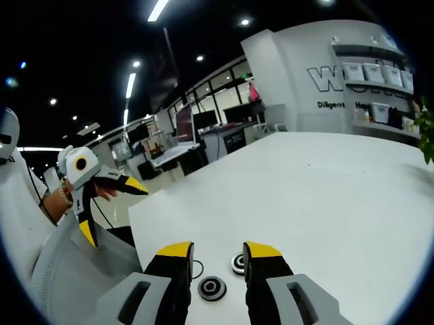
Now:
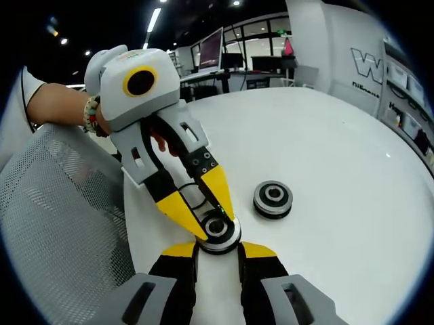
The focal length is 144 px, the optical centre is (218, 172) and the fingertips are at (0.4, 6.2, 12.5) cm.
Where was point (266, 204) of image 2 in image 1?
[239, 269]
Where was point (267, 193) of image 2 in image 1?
[238, 262]
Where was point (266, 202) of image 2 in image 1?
[238, 267]
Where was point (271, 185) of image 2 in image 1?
[242, 255]
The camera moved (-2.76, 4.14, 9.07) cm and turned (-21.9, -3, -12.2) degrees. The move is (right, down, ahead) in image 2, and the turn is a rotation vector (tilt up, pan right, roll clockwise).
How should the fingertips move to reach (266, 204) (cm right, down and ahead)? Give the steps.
Match in image 1: (239, 269)
Lens distortion: too large to triangulate
Depth by eye ≈ 13.1 cm
Right of the camera ≈ 4.6 cm
Down from the camera ≈ 3.1 cm
From the fingertips = (right, down, depth) - fingertips = (4.6, 3.1, 13.1) - (0.4, 6.2, 12.5) = (4.2, -3.1, 0.6) cm
Would the fingertips close on that exact spot? no
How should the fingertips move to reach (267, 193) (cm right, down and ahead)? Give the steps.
Match in image 1: (238, 262)
Lens distortion: too large to triangulate
Depth by eye ≈ 13.6 cm
Right of the camera ≈ 4.8 cm
Down from the camera ≈ 2.1 cm
From the fingertips = (right, down, depth) - fingertips = (4.8, 2.1, 13.6) - (0.4, 6.2, 12.5) = (4.4, -4.1, 1.1) cm
Would the fingertips close on that exact spot? no
